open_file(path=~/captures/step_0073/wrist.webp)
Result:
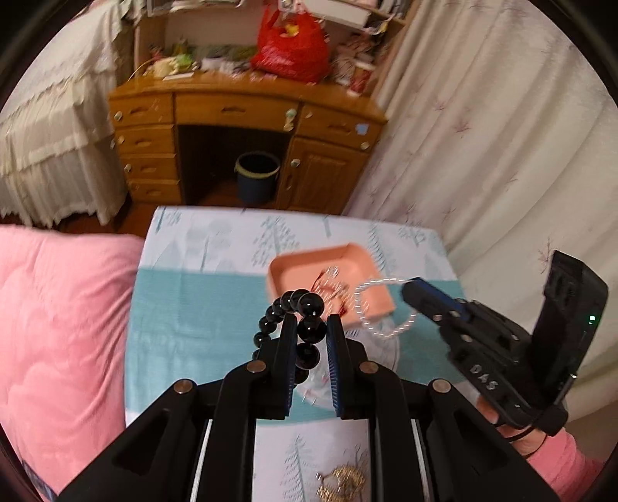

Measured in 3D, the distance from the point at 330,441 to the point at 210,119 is 102.3 centimeters.
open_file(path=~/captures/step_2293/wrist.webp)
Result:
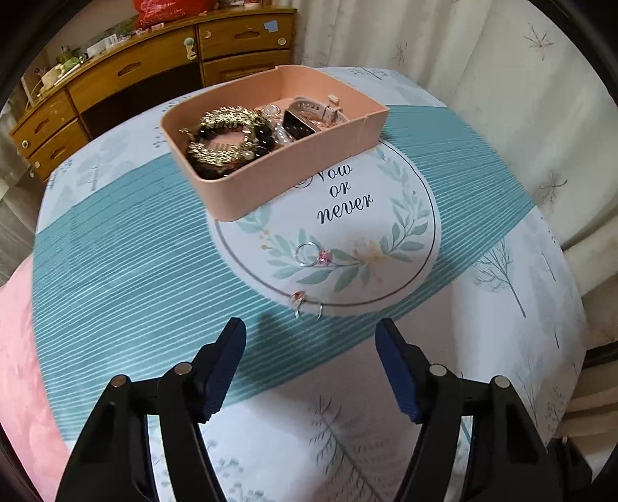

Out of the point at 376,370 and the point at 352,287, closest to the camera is the point at 376,370.
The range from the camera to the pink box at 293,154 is 15.2 centimeters.
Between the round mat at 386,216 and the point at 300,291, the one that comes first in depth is the point at 300,291.
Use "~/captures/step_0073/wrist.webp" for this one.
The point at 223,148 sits 129.3 centimeters from the camera.
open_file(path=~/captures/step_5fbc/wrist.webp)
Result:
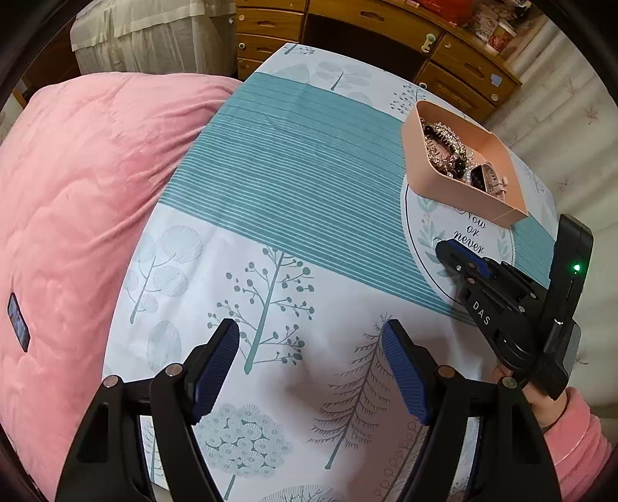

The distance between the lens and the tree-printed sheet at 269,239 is 20.3 centimeters.
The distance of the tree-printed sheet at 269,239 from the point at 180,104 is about 42.2 centimeters.
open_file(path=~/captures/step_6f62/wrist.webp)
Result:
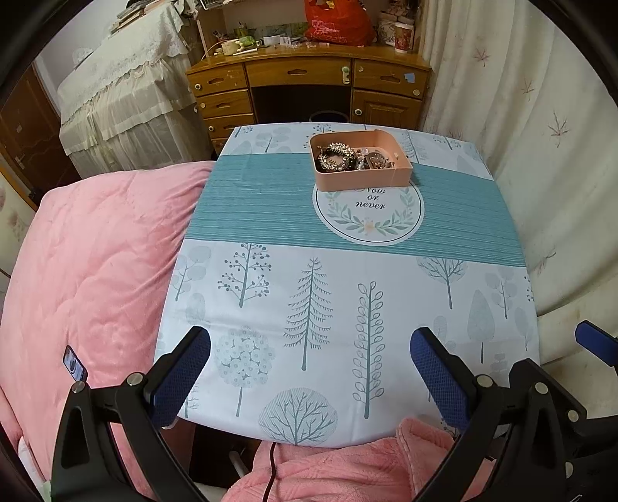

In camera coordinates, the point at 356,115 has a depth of 98.3 centimeters.
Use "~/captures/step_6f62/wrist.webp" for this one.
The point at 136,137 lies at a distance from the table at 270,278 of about 150.2 centimeters.
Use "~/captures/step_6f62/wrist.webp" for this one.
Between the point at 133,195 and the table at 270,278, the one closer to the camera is the table at 270,278.
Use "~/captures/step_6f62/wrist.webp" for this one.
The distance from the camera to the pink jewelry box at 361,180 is 39.9 centimeters.
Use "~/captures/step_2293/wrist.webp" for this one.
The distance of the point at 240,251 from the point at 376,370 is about 12.0 centimeters.
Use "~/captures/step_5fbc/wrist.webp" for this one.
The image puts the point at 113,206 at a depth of 31.6 centimeters.
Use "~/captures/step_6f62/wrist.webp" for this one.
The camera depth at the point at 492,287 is 31.3 centimeters.
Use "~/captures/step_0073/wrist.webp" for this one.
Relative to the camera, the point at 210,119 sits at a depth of 74.5 centimeters.
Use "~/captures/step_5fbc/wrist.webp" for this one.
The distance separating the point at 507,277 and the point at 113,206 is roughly 57.5 centimeters.
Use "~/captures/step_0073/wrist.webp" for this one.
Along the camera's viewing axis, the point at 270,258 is 39.9 centimeters out.
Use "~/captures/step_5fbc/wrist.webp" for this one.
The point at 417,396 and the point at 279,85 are 34.3 centimeters apart.
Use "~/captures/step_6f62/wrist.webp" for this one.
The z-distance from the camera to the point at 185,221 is 60.1 centimeters.
